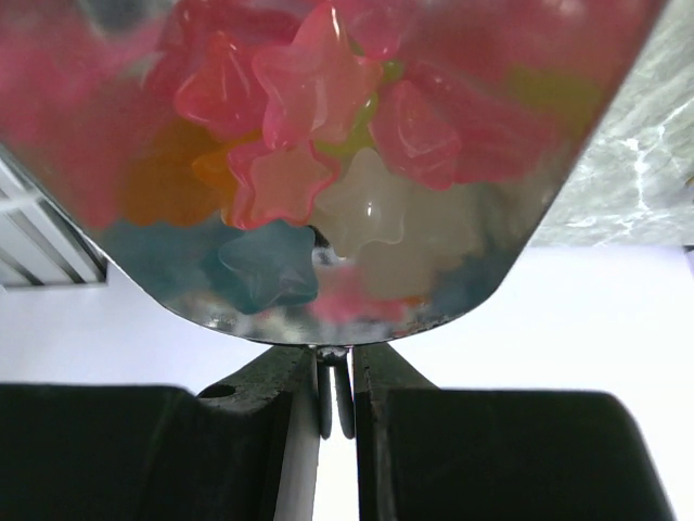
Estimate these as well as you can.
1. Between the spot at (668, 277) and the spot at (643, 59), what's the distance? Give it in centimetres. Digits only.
48.5
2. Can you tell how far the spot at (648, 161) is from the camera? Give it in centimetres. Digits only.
28.8
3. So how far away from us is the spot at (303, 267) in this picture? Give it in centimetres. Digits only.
8.4
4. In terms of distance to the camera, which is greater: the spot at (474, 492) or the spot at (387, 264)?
spot at (387, 264)
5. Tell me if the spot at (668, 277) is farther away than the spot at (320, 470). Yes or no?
yes
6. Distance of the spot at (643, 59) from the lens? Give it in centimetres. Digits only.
18.9
